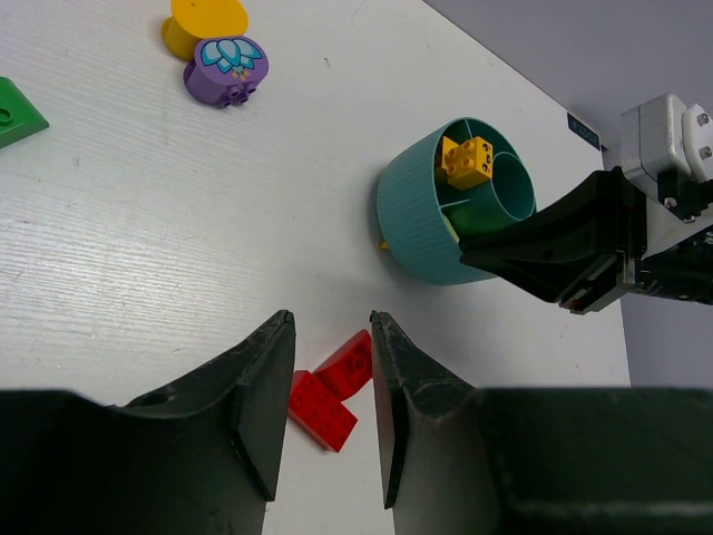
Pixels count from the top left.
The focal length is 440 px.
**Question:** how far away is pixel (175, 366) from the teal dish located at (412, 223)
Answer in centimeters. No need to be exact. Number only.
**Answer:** 22

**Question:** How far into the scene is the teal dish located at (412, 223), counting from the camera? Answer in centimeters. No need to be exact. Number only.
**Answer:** 38

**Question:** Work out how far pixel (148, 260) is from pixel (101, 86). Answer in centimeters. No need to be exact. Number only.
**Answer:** 13

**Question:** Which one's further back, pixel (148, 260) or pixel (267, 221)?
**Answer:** pixel (267, 221)

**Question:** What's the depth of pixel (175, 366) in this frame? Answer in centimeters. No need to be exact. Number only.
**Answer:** 30

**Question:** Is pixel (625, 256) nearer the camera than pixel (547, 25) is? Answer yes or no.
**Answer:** Yes

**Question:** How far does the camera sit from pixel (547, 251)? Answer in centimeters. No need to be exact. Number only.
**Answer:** 29

